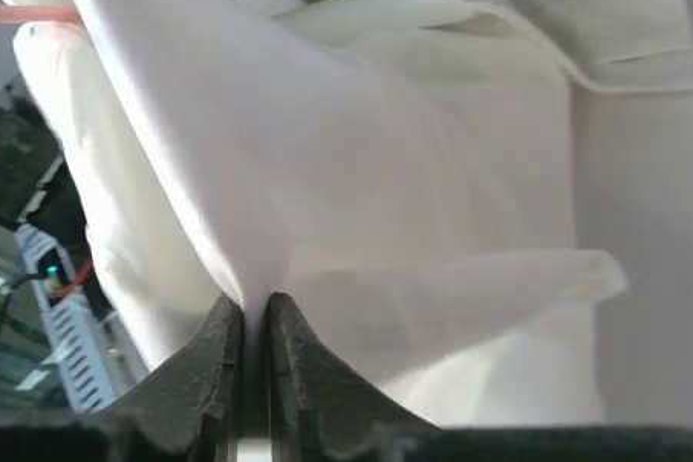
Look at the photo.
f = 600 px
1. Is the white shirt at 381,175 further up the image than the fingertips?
Yes.
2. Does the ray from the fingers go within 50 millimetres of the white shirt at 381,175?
no
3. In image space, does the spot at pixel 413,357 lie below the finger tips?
Yes.
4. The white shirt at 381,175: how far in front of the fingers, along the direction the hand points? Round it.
It's 4 inches.
